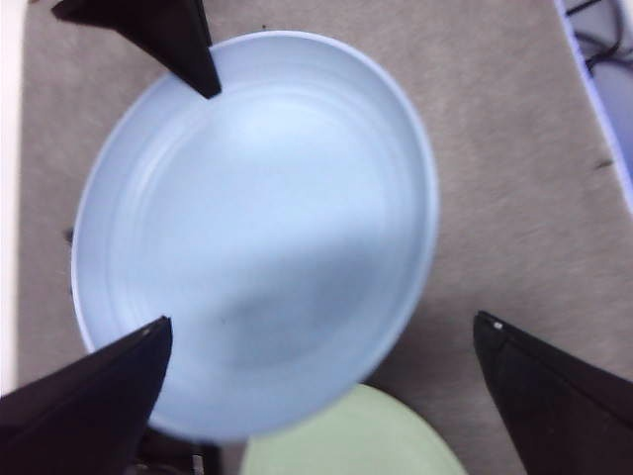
How far away does the point at (136, 92) sit from the point where this was shot? A rough figure will do. -> 58 cm
What's the z-distance of the point at (586, 351) from the camera? A rough figure will do. -> 27 cm
Give me the direct distance from the point at (247, 69) to the point at (586, 351). A rough figure will do. -> 25 cm
Say the depth of the point at (367, 232). A rough figure will do. -> 20 cm
Depth estimate for the point at (247, 69), please. A rough figure will do. -> 22 cm
Find the distance between the point at (329, 391) and the camera. A rough figure will do. -> 18 cm
What's the camera depth reading for the point at (71, 97)? A rough figure will do. -> 68 cm
